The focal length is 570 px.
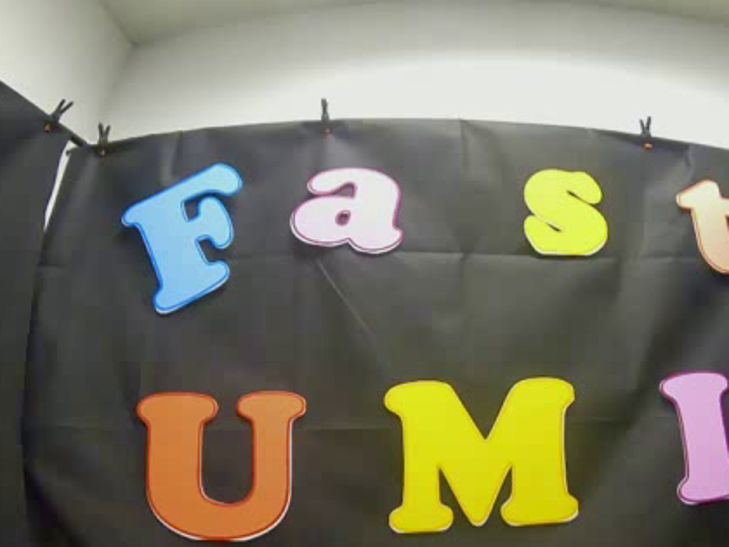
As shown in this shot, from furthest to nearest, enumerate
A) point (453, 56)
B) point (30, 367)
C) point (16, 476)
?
1. point (453, 56)
2. point (30, 367)
3. point (16, 476)

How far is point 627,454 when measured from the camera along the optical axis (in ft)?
2.823

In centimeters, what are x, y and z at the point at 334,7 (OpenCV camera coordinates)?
(-19.5, -143.3, 233.3)

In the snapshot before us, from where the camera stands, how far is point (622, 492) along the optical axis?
32.44 inches

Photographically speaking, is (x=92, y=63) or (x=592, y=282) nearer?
(x=592, y=282)

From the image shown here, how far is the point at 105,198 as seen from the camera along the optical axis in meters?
1.187

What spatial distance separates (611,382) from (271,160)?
890 mm

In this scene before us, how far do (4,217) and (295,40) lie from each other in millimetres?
1633

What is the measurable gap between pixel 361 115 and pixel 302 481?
3.145ft

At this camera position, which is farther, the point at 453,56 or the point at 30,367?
the point at 453,56

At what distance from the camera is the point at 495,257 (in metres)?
1.078

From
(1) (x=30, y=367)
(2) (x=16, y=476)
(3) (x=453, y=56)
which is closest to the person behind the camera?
(2) (x=16, y=476)

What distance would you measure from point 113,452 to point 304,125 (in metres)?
0.881

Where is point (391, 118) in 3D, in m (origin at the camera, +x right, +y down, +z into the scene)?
(0.050, -0.421, 1.280)

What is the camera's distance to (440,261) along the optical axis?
107.5 centimetres

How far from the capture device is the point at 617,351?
0.969 m

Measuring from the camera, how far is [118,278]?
3.544ft

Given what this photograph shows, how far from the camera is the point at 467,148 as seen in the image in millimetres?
1229

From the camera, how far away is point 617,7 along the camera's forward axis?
2.200 meters

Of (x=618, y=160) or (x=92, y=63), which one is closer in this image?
(x=618, y=160)

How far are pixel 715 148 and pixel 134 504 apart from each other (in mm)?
1623

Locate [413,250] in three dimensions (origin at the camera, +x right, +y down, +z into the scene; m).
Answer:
(0.095, -0.052, 1.095)

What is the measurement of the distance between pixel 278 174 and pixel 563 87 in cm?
126.8
